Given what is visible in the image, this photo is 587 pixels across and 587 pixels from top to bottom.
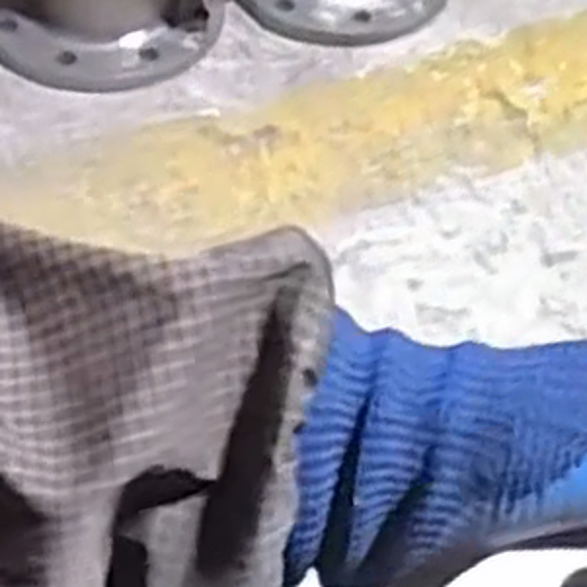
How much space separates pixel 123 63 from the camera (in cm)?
102.0

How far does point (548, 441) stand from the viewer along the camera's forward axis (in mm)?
254

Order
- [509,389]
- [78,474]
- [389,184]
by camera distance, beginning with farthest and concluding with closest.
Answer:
[389,184] → [509,389] → [78,474]

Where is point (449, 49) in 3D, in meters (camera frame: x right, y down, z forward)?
(0.133, -0.208, 1.071)

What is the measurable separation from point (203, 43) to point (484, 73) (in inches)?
9.28

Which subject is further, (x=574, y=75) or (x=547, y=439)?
(x=574, y=75)

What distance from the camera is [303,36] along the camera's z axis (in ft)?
3.449

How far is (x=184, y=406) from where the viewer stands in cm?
24.3

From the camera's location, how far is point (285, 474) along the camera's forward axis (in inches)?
9.78

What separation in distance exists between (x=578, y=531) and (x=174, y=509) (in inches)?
3.27

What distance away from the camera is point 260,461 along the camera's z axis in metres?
0.250

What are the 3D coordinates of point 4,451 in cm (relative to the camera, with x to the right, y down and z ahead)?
(-5.4, 3.0, 23.6)

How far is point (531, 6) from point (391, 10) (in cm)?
13.8

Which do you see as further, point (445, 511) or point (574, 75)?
point (574, 75)

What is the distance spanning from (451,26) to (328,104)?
5.88 inches

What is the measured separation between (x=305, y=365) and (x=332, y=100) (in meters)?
0.792

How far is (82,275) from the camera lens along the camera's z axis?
252 millimetres

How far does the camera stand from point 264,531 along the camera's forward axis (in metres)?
0.250

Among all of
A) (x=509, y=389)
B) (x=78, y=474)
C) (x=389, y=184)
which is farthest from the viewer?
(x=389, y=184)

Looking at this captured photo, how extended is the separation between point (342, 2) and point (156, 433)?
0.864 meters

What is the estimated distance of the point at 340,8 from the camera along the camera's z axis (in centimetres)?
105.5

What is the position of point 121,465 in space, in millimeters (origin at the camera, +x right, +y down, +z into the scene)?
(-32, 32, 239)

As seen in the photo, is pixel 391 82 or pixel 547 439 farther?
pixel 391 82
